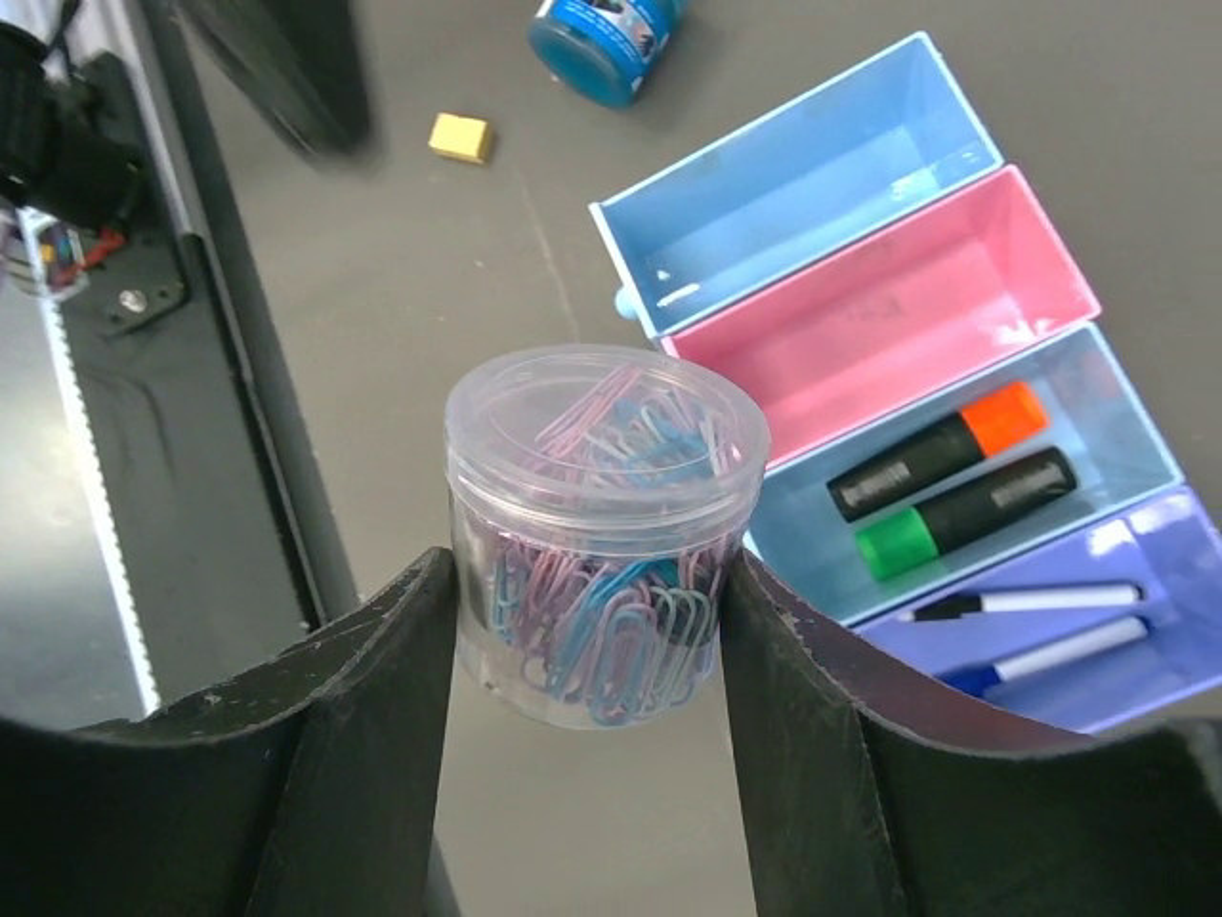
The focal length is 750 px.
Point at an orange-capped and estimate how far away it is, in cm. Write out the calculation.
Position in the image: (1007, 415)
Edges: (973, 434), (1039, 401)
Size in pixels = sqrt((1039 - 973)^2 + (434 - 401)^2) = 74 px
Actual size: about 3.5 cm
Distance = focal length * actual size / size in pixels = 750 * 3.5 / 74 = 35.5 cm
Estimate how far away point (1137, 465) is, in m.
0.315
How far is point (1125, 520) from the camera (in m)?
0.350
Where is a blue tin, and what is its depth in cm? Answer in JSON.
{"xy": [600, 46], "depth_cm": 38.0}
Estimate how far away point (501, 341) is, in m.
0.443
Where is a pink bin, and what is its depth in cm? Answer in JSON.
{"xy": [974, 277], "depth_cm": 37.7}
